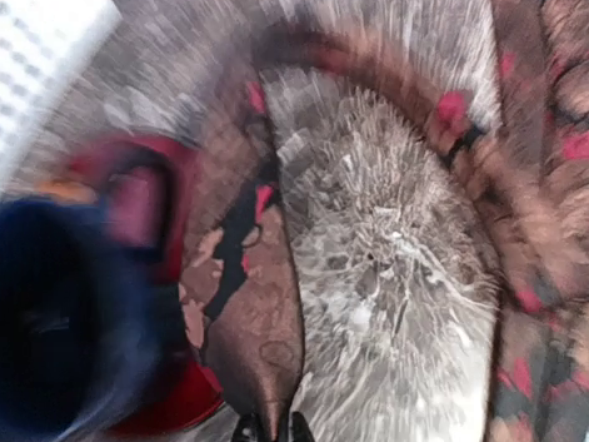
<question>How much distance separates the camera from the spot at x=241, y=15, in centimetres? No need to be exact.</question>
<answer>about 25 cm</answer>
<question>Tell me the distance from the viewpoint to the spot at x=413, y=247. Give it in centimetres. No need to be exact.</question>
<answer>about 20 cm</answer>
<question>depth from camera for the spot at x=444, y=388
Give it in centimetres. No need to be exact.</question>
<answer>about 18 cm</answer>
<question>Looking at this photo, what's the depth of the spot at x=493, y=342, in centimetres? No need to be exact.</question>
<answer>about 19 cm</answer>
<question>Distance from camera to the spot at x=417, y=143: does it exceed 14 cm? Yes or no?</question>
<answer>yes</answer>
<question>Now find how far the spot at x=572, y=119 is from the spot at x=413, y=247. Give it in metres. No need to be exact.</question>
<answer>about 0.13 m</answer>
